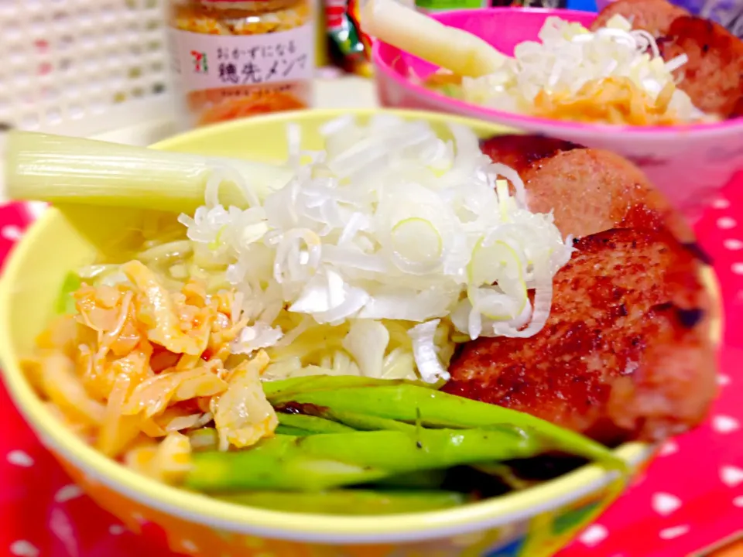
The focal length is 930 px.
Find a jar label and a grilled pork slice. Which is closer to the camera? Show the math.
Jar label: pixel (243, 72), depth ≈ 38.3 cm
Grilled pork slice: pixel (608, 345), depth ≈ 22.7 cm
Depths: 22.7 < 38.3
Answer: grilled pork slice
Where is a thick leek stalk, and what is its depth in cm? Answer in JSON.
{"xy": [128, 175], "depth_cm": 27.9}
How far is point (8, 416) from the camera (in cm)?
29.4
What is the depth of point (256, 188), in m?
0.28
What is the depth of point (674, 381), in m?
0.21
